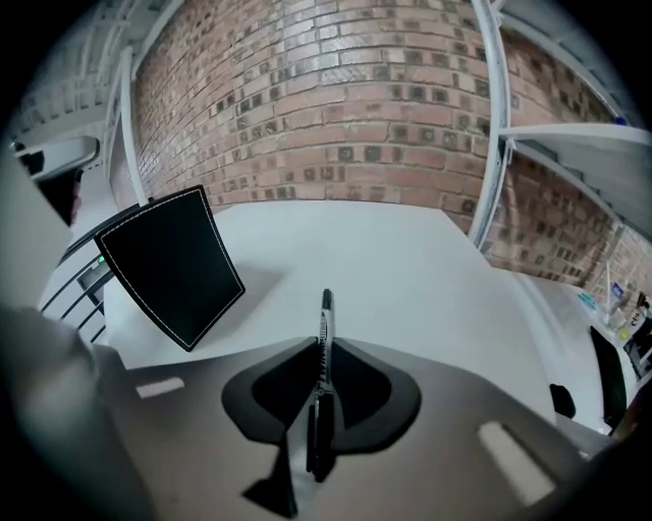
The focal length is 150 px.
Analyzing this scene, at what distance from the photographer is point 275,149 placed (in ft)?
1.50

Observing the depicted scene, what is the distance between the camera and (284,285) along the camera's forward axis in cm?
18.6

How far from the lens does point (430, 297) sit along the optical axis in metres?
0.15

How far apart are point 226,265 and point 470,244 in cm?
38.4

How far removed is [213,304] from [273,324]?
63 millimetres

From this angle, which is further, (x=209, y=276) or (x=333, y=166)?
(x=333, y=166)

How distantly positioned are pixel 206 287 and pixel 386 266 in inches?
8.24

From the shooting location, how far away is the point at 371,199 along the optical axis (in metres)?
0.46

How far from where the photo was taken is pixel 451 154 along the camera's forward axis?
30.4 cm

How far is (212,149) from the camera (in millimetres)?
519

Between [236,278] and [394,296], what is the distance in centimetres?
17.3

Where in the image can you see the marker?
(326, 326)

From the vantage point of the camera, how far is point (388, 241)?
0.841ft

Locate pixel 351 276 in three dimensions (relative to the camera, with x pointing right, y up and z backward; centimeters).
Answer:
(3.2, -2.1, -19.2)

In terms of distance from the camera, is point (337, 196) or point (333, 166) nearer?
point (333, 166)

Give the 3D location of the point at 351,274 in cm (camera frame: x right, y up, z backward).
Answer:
(3.2, -1.9, -19.5)

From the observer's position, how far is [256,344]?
0.12m
